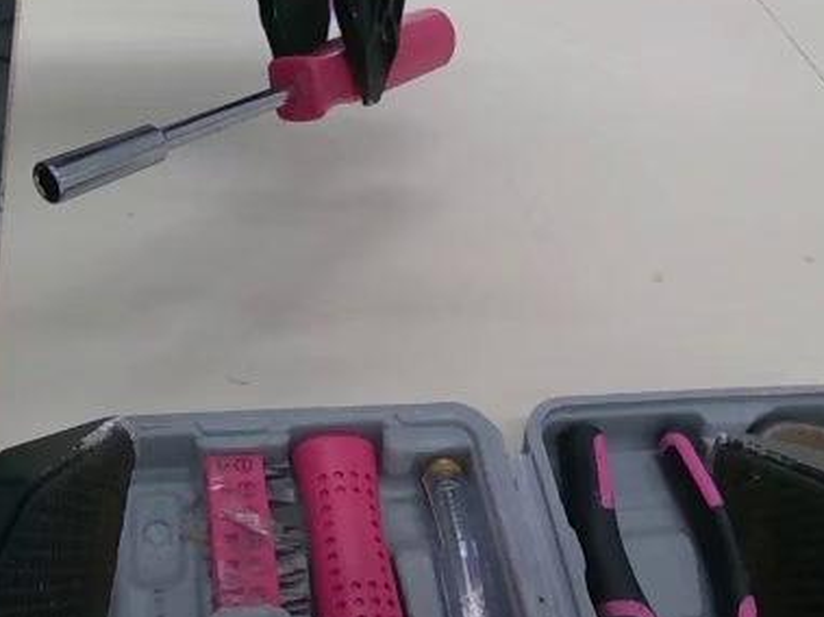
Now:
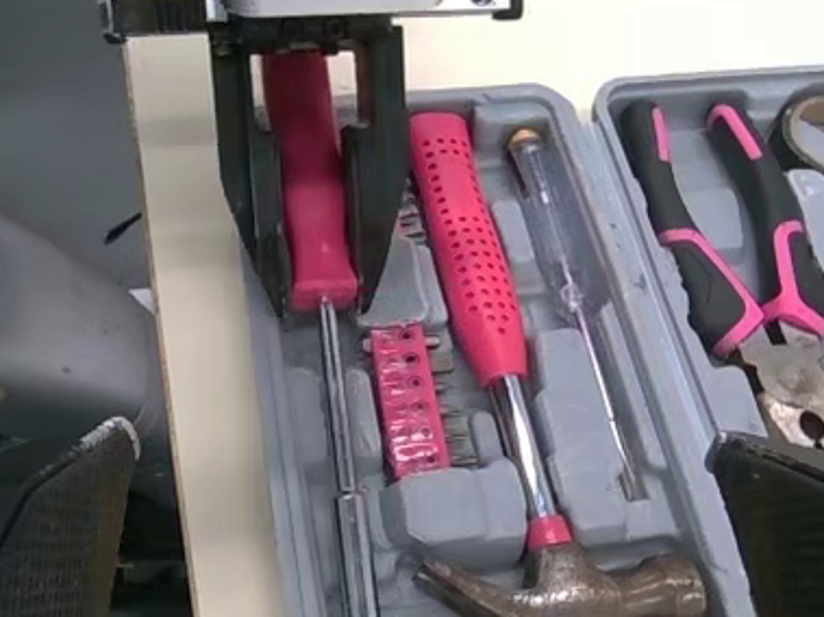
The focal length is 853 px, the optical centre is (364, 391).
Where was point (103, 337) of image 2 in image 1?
out of view
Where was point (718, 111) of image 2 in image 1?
[671, 440]
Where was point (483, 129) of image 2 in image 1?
[393, 458]
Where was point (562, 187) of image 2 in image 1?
[482, 543]
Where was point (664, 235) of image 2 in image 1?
[605, 609]
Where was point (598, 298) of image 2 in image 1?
out of view
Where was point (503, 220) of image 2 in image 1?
[409, 578]
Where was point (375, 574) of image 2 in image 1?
out of view
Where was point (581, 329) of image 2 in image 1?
out of view
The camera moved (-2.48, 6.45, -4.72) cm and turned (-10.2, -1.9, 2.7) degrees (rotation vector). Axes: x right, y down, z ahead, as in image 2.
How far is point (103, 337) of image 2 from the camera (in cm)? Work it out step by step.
Same point in image 1: out of view, so can't triangulate
Estimated depth ≈ 40.2 cm
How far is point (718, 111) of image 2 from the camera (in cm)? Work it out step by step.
Same point in image 1: (671, 440)
Lens distortion: small
Corrected for the turn = (671, 440) rotated by (10.2, 1.9, -2.7) degrees = (704, 272)
Parallax in y = 272 − 111 = 161 px
Pixels from centre = 272 − 391 = -119 px
Depth = (focal length × move down − pixels from centre × move ahead) ÷ parallax = (853 × 6.45 − (-119) × (-4.72)) ÷ 161 = (5501.85 − 561.68) ÷ 161 = 4940.17 ÷ 161 = 30.7 cm
